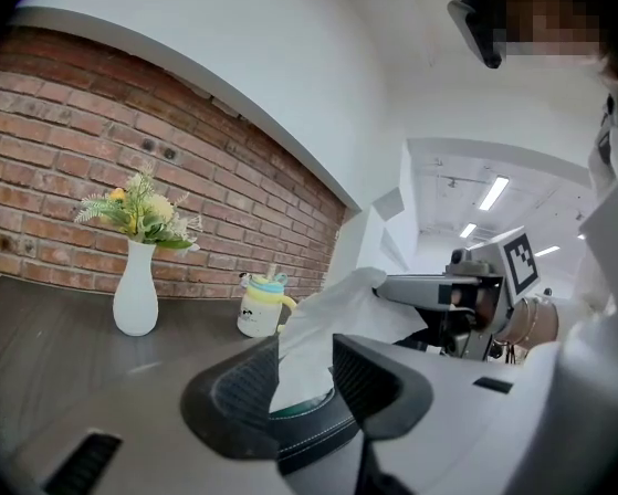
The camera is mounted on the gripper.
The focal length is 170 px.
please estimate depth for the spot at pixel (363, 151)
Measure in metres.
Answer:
1.023
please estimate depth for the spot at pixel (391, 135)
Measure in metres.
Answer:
1.099
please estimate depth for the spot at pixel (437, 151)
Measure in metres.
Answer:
1.117
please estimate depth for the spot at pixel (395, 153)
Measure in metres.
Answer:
1.069
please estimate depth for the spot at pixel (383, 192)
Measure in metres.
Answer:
1.080
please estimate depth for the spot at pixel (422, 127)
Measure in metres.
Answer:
1.037
